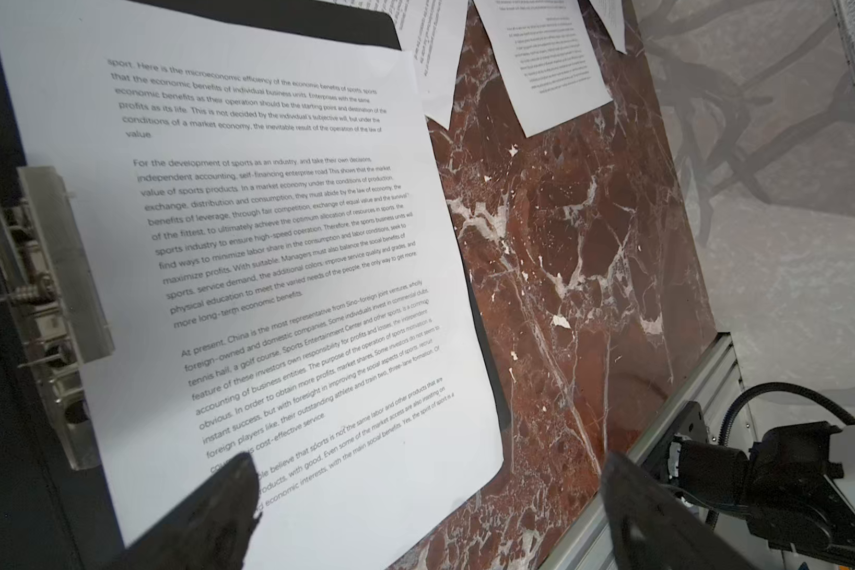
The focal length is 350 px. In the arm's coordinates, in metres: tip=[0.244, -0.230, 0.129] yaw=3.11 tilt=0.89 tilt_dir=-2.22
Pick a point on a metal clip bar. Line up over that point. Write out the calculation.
Metal clip bar: at (57, 286)
Spot straight below the gripper: (295, 417)
Offset right in the image ≈ -0.096 m
Offset up in the image ≈ 0.055 m
Image right, in the arm's axes = (cos(yaw), sin(yaw)) = (cos(3.11), sin(3.11)) = (-1.000, 0.032)
Image up, in the arm's axes = (-sin(yaw), cos(yaw)) = (-0.032, -1.000)
Move = offset right × image right + offset up × image up = -0.096 × (-1.000, 0.032) + 0.055 × (-0.032, -1.000) = (0.094, -0.058) m
Goal = tip + move = (0.244, -0.230) + (0.094, -0.058) = (0.338, -0.288) m
Distance to move = √(0.094² + (-0.058)²) = 0.110 m
Already lined up (within 0.02 m)? 0.110 ≥ 0.02, so no
